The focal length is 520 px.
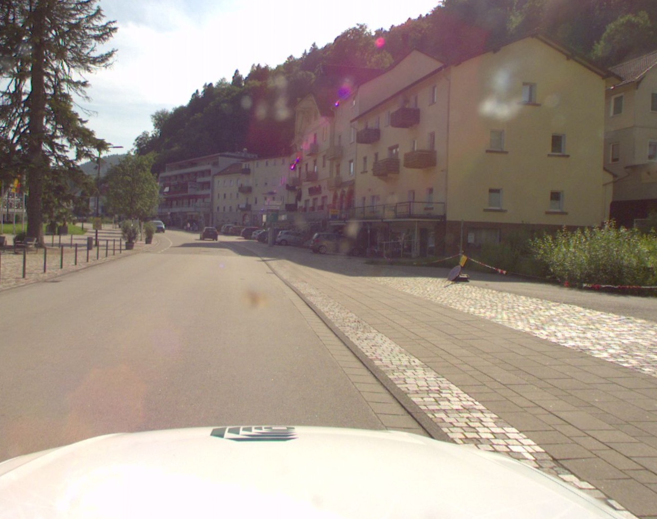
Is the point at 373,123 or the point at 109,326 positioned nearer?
the point at 109,326

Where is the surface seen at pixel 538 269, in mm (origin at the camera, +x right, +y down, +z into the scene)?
(7512, 321, 20638)

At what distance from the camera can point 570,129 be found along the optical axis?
3632 cm

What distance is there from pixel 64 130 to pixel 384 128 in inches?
1023

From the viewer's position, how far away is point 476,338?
311 inches

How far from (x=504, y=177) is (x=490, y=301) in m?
24.8

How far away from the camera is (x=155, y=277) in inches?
651

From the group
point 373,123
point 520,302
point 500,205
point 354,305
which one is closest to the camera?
point 354,305

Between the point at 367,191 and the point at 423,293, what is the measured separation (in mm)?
34200

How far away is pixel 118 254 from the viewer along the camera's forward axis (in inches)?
1062

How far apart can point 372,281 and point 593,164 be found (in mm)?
25825

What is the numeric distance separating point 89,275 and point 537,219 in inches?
1145

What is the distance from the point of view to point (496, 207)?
3528cm

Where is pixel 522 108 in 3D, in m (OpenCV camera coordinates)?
(12.14, -9.69, 35.23)

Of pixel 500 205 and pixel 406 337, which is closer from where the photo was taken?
pixel 406 337

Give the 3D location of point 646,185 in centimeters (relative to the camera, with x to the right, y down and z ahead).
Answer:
(2205, -531, 4073)

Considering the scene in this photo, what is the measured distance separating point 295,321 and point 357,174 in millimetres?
41888

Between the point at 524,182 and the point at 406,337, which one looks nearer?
the point at 406,337

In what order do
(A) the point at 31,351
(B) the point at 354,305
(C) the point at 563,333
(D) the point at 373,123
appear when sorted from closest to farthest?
(A) the point at 31,351 → (C) the point at 563,333 → (B) the point at 354,305 → (D) the point at 373,123

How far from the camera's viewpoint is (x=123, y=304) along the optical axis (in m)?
10.5

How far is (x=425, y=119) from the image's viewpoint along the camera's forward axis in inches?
1455

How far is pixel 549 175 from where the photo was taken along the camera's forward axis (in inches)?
1418

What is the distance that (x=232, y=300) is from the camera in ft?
38.1
